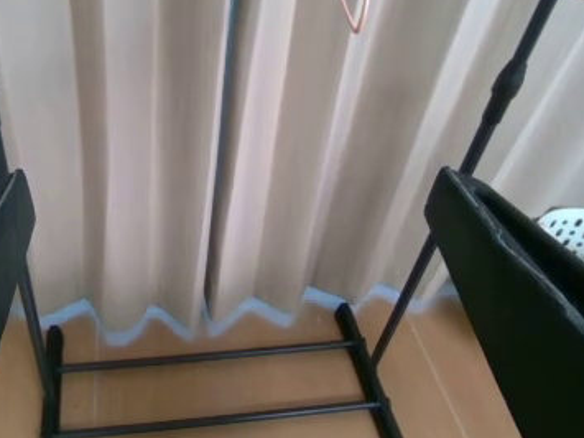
1. From this vantage point, how far off is the spot at pixel column 122, row 89, in feet? Tell me briefly.
It's 2.9 ft away.
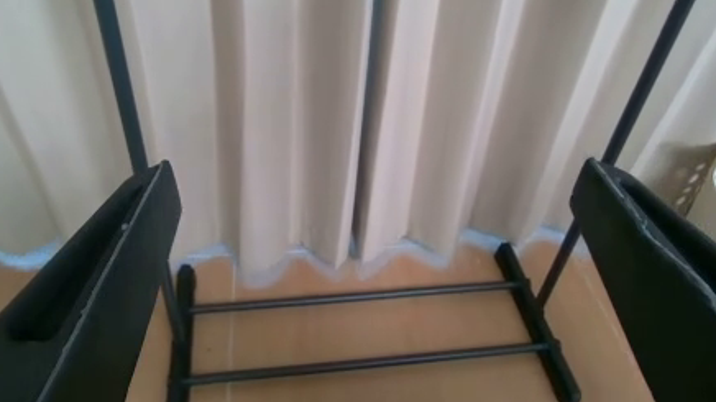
2. From this vantage point, how far off is the spot at pixel column 278, row 302, in feet? Tell me briefly.
It's 3.9 ft away.
